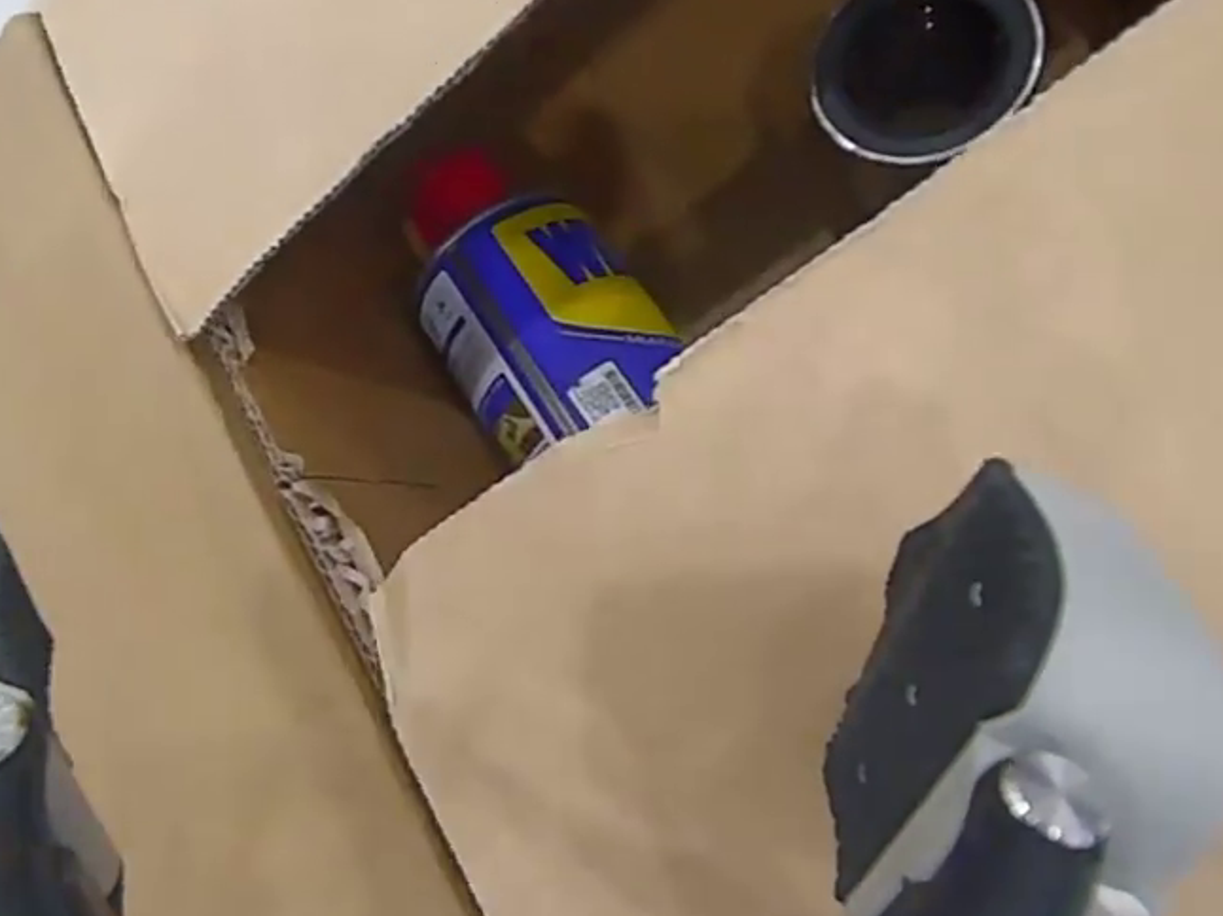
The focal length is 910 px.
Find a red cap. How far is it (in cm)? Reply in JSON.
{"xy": [459, 193], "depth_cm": 28.9}
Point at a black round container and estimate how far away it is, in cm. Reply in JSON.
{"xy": [922, 53], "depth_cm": 21.7}
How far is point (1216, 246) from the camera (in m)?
0.107
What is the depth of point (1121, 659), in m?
0.072
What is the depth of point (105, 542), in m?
0.199
